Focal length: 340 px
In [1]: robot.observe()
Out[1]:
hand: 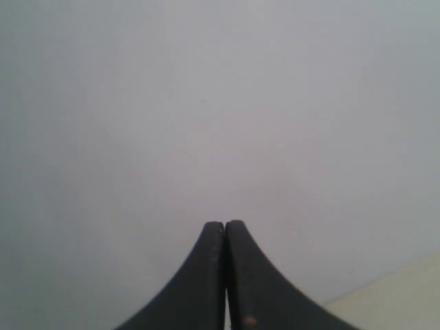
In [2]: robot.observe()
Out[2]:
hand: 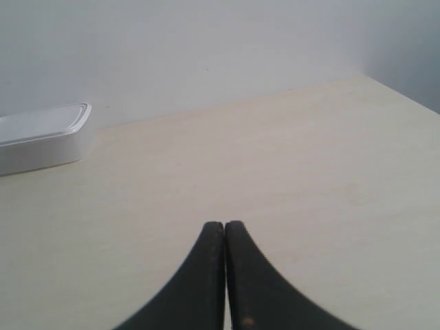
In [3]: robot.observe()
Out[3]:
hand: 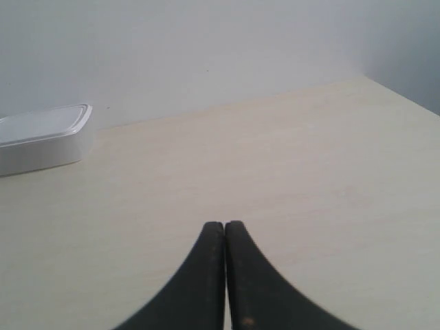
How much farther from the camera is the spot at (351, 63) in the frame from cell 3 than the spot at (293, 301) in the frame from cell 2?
25.6 in
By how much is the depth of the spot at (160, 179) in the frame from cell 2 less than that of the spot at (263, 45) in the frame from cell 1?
3.5 in
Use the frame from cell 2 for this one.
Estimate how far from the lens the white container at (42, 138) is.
22.7 in
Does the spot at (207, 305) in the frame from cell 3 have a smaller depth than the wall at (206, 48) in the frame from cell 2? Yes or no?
yes
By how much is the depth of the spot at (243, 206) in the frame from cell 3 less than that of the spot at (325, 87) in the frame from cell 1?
7.0 in
